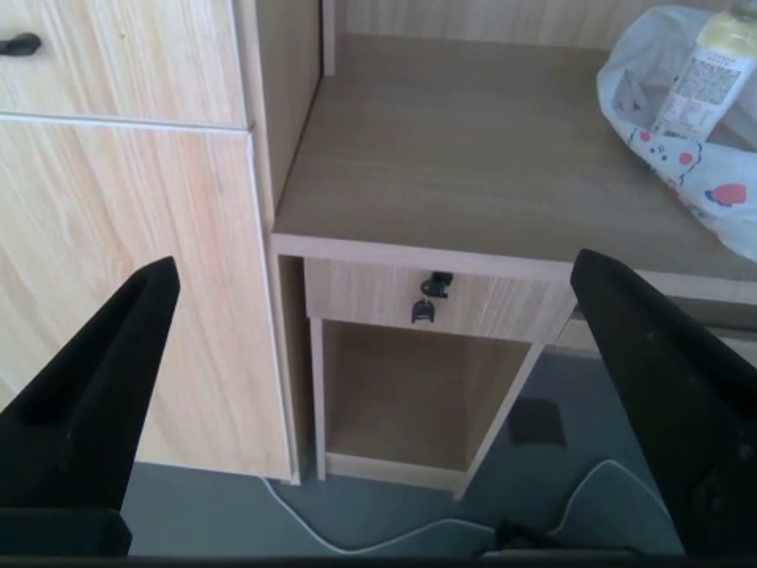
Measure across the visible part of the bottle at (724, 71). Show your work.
Actual size ≈ 5.8 cm
Edge pixels: (692, 52), (745, 83)
Size in the image = √((745 − 692)² + (83 − 52)²) = 61 px
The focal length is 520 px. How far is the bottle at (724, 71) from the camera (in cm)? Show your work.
Distance = focal length × actual size ÷ size in the image = 520 × 5.8 ÷ 61 = 49.4 cm
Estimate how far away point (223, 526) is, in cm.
95.5
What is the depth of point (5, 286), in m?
0.60
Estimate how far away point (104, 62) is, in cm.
38.3
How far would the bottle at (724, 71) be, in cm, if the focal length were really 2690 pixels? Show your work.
Distance = focal length × actual size ÷ size in the image = 2690 × 5.8 ÷ 61 = 255.8 cm
